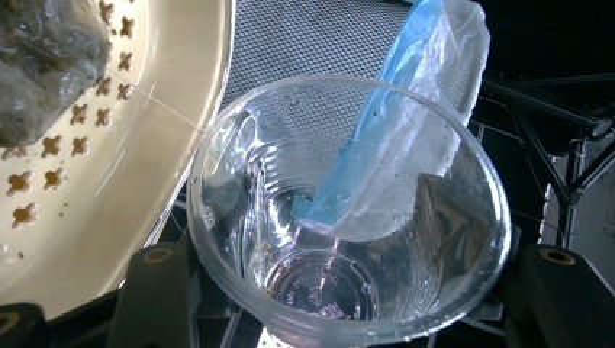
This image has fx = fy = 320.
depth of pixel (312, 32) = 23.8 cm
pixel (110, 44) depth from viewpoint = 9.4 cm
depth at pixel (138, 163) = 12.0 cm
